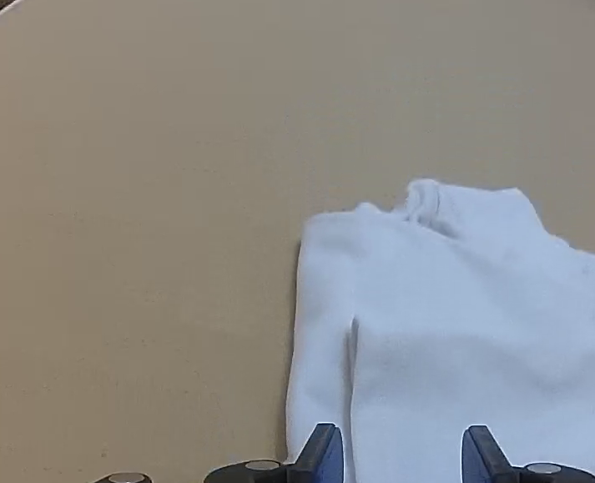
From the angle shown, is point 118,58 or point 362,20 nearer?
point 118,58

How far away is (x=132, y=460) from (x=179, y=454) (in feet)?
0.057

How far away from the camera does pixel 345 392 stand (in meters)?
0.213

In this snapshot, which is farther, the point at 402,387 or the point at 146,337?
the point at 146,337

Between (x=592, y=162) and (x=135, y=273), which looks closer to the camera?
(x=135, y=273)

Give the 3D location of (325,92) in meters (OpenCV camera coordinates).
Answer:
(0.019, -0.112, 0.458)

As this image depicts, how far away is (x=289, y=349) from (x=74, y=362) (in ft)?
0.295

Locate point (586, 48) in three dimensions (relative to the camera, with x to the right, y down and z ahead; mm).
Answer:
(347, -246, 685)

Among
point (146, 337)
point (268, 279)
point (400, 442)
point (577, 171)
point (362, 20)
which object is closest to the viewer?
point (400, 442)

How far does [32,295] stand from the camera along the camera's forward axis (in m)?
0.263

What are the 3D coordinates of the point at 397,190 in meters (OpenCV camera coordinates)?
(0.059, -0.030, 0.365)

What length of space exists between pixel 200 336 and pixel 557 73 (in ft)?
1.625

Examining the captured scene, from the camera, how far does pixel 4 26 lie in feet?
1.668

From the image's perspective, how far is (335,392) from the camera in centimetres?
21.4

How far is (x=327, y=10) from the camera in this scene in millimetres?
614

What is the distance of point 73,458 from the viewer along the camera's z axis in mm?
204

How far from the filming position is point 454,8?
0.697 m

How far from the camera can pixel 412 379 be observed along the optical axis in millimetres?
217

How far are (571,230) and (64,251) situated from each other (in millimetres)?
290

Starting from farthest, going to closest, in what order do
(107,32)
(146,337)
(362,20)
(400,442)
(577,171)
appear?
(362,20) → (107,32) → (577,171) → (146,337) → (400,442)

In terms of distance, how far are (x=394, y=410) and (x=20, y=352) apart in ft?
0.502

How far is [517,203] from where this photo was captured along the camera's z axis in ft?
1.091

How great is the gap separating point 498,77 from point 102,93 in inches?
13.66
